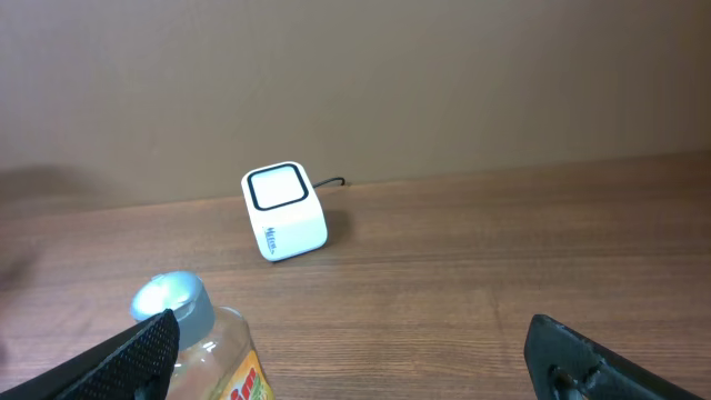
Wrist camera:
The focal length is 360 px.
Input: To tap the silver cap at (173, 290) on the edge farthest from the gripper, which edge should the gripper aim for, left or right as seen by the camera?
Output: left
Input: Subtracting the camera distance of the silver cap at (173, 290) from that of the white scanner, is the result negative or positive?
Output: positive
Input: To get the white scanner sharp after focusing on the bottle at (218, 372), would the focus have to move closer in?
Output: no
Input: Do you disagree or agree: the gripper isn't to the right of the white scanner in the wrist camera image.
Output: disagree
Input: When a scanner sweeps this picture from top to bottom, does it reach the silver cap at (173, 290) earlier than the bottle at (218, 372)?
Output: yes
